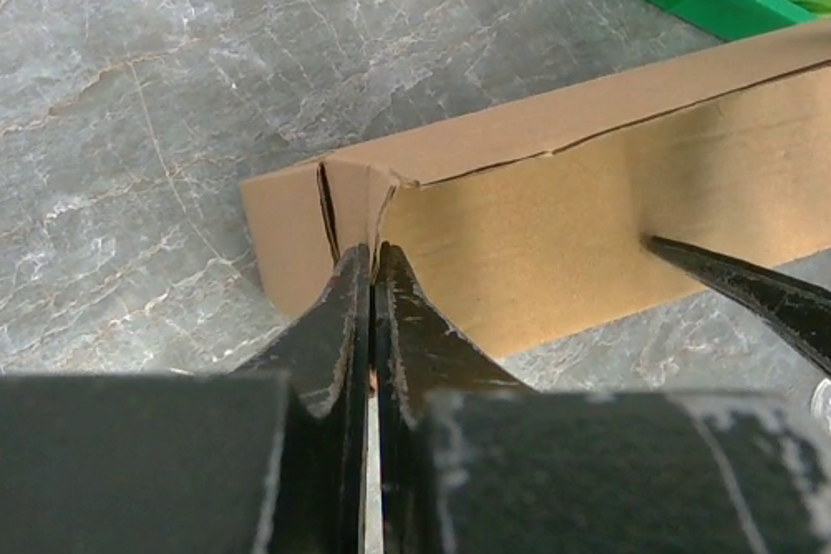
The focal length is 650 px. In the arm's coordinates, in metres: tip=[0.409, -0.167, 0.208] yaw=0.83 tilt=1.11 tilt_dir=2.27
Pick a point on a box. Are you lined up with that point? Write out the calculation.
Box: pixel (588, 213)
Spot straight below the gripper: (282, 303)
Gap right in the picture ≈ 0.066 m
Gap up in the picture ≈ 0.017 m
Picture right, in the arm's axes = (cos(yaw), sin(yaw)) = (cos(0.83), sin(0.83)) = (0.675, 0.738)
Picture up, in the arm's axes = (-sin(yaw), cos(yaw)) = (-0.738, 0.675)
Move = gap right × picture right + gap up × picture up = 0.066 × (0.675, 0.738) + 0.017 × (-0.738, 0.675) = (0.032, 0.060) m
Goal = tip + move = (0.409, -0.167) + (0.032, 0.060) = (0.441, -0.107) m
Distance to move = √(0.032² + 0.060²) = 0.068 m
Lined up (within 0.02 m)? 0.068 ≥ 0.02, so no
